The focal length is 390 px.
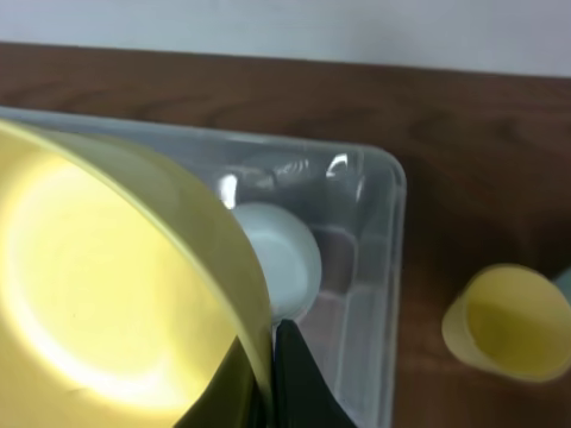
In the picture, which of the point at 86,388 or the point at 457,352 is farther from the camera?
the point at 457,352

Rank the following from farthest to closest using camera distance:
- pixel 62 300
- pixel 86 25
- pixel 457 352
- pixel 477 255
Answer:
pixel 86 25 → pixel 477 255 → pixel 457 352 → pixel 62 300

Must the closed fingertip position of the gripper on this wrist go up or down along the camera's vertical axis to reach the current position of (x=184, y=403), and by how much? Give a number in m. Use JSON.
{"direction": "down", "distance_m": 0.030}

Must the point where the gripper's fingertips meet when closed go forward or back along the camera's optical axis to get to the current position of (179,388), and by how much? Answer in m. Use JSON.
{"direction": "forward", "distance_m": 0.035}

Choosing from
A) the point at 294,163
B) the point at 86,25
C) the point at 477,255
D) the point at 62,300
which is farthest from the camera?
the point at 86,25

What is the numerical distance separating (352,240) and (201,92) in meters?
0.267

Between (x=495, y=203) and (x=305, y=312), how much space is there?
0.224 m

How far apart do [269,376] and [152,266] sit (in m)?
0.068

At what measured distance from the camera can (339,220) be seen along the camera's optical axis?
393 millimetres

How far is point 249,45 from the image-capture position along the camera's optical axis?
484 millimetres

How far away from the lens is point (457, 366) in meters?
0.346

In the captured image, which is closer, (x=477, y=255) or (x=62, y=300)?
(x=62, y=300)

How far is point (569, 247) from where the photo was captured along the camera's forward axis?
0.381 metres

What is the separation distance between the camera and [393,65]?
0.478 meters

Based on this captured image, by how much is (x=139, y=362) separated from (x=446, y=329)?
283 millimetres

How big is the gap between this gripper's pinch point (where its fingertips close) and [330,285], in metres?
0.289

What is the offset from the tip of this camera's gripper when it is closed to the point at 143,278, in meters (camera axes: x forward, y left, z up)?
(0.030, 0.042, 0.013)

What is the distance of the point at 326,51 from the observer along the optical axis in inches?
18.67

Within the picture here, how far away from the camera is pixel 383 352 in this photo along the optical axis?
0.251m

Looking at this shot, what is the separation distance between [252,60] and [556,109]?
0.359 metres

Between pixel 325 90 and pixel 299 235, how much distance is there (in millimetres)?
204

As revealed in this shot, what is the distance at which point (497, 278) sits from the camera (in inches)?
11.84

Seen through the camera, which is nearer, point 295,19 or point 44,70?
point 295,19

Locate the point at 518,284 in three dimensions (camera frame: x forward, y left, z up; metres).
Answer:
(0.302, -0.177, -0.054)

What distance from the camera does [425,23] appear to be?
1.339ft

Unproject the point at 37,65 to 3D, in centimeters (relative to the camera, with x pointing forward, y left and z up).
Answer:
(52.2, 35.1, 20.9)

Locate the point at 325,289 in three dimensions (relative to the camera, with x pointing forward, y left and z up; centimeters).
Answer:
(37.7, -3.8, -7.3)
